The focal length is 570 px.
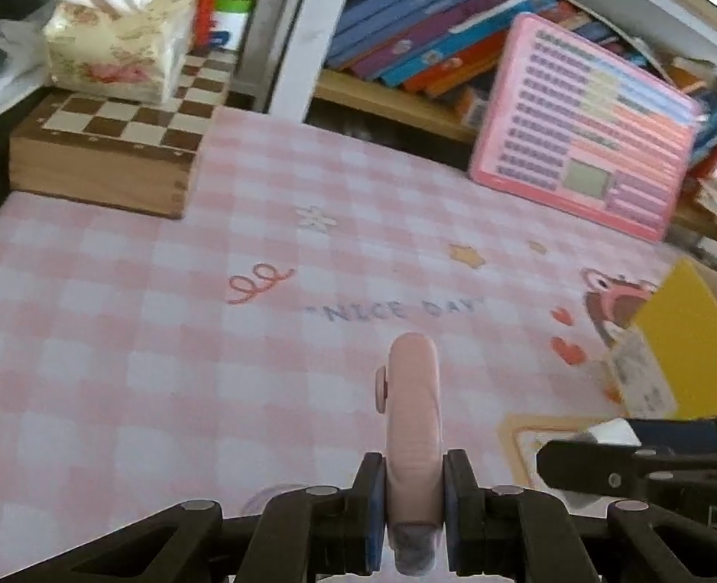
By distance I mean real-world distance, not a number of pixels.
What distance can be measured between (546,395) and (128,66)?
1.327ft

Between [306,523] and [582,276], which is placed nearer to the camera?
[306,523]

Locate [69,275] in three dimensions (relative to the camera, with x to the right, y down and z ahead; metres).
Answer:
(-0.187, -0.013, 0.336)

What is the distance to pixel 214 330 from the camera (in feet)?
1.123

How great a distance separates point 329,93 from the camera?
2.046 ft

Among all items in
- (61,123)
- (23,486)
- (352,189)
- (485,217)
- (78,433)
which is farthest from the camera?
(485,217)

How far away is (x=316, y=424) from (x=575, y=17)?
610 millimetres

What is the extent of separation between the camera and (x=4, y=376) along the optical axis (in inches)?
10.38

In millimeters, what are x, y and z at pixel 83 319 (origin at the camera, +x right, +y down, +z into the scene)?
(-165, 14, 313)

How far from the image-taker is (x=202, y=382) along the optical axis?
31.0 centimetres

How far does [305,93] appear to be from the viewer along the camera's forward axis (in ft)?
1.967

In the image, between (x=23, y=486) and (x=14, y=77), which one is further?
(x=14, y=77)

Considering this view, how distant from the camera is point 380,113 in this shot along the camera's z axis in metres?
0.640

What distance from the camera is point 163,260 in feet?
1.230

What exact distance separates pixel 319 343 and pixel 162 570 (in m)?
0.294

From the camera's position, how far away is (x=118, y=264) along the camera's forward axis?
0.359 m

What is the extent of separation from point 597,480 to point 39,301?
31.4 centimetres

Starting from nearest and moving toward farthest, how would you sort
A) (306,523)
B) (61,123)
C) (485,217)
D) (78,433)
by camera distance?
1. (306,523)
2. (78,433)
3. (61,123)
4. (485,217)

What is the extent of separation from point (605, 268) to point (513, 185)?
0.148 meters

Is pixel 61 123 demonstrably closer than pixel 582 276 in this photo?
Yes

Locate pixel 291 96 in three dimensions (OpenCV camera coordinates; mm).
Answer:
(-76, -214, 599)

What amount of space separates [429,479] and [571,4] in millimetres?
700

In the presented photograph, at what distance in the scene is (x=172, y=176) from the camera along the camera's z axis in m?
0.390
